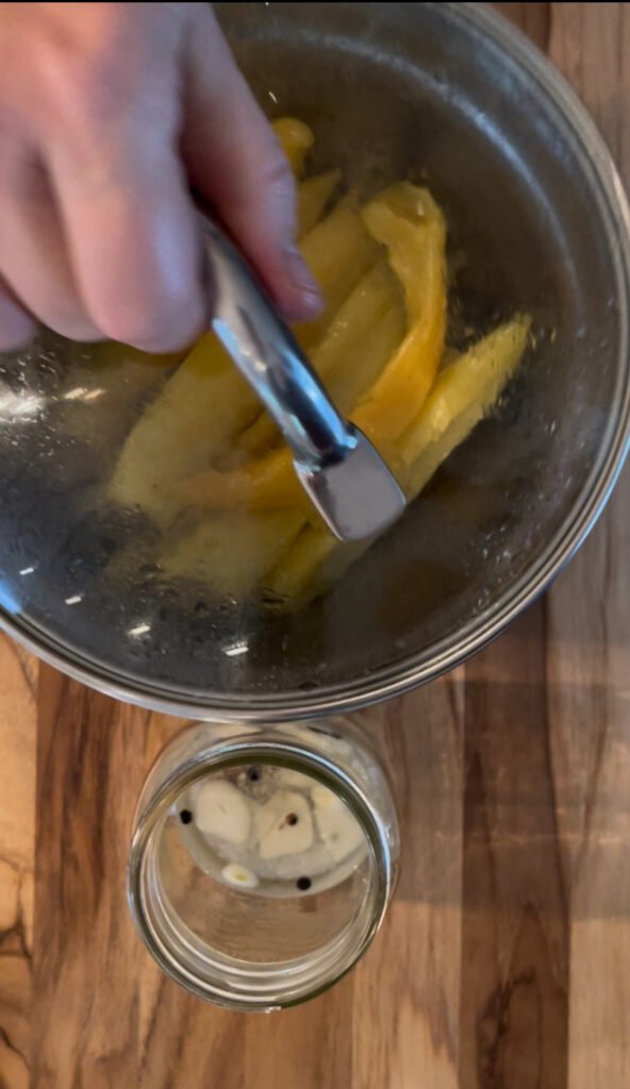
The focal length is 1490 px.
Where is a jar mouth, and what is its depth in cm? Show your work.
Position in the image: (302, 914)
Endpoints: (128, 892), (390, 894)
Apparent size = √((390 − 128)² + (894 − 892)²) = 262 px
Actual size ≈ 8.2 cm
Distance from the camera = focal length × actual size ÷ apparent size = 1490 × 8.2 ÷ 262 = 46.6 cm
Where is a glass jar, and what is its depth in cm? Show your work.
Position in the image: (263, 858)
Endpoints: (209, 1000), (317, 721)
Apparent size = √((317 − 209)² + (1000 − 721)²) = 299 px
Actual size ≈ 9.7 cm
Distance from the camera = focal length × actual size ÷ apparent size = 1490 × 9.7 ÷ 299 = 48.3 cm
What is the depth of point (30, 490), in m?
0.426
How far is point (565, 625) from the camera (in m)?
0.489
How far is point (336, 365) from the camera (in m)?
0.414
